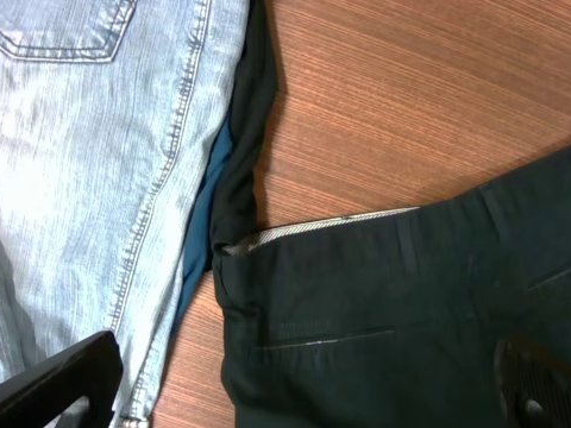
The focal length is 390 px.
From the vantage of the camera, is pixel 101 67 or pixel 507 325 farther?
pixel 507 325

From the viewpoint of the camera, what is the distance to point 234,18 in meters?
0.296

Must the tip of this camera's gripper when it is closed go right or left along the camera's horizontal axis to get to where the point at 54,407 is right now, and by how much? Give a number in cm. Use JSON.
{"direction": "left", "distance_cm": 4.8}

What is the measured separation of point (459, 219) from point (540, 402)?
10.51 inches

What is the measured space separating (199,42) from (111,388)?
0.887 feet

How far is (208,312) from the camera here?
0.335 m

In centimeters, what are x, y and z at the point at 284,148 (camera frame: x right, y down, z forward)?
(0.0, -5.6, 33.2)

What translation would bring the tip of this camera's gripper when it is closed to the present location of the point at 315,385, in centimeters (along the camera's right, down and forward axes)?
(2.1, 11.1, 22.9)

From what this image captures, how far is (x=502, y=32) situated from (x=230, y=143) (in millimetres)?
255

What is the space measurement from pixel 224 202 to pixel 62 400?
9.12 inches

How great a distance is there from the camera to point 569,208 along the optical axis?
31.5 cm

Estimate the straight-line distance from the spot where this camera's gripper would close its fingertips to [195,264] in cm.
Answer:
23.0

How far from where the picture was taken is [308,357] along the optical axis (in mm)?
326

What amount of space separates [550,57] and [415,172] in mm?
157

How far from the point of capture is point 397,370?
1.061 ft

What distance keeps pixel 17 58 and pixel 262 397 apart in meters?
0.315

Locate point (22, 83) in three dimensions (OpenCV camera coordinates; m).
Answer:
(-0.192, -0.095, 0.293)

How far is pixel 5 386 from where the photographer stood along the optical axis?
0.226 ft

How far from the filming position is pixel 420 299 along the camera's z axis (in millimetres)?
322

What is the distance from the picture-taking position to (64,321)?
31.5 centimetres

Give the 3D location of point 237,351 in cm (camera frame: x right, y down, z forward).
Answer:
(-3.9, 11.3, 32.0)

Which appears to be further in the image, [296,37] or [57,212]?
[296,37]

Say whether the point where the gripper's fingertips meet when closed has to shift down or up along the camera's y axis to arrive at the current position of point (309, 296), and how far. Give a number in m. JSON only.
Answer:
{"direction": "down", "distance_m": 0.036}

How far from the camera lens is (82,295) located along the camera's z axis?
1.028ft
